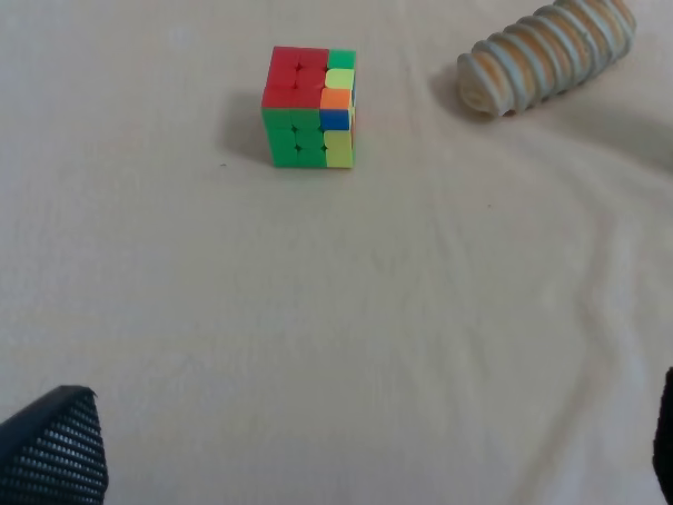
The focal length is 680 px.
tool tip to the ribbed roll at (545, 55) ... 41 cm.
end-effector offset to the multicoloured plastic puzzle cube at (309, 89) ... 3 cm left; 1 cm up; 34 cm forward.
